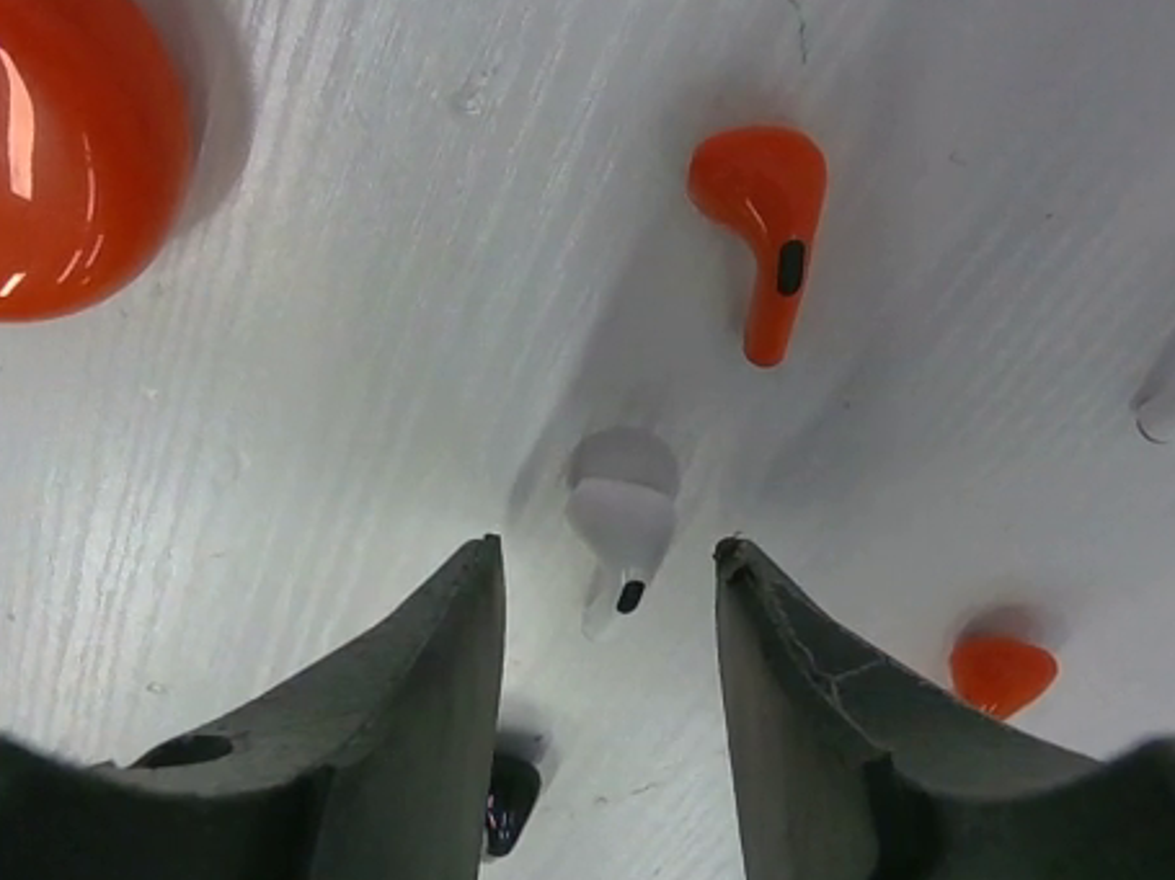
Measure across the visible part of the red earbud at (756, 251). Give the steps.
True size ≈ 3.1 cm
Edge pixels: (756, 125), (756, 365)
Apparent size = 365 - 125 = 240 px
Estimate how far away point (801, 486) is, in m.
0.15
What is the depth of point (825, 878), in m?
0.07
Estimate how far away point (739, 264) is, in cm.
13.2
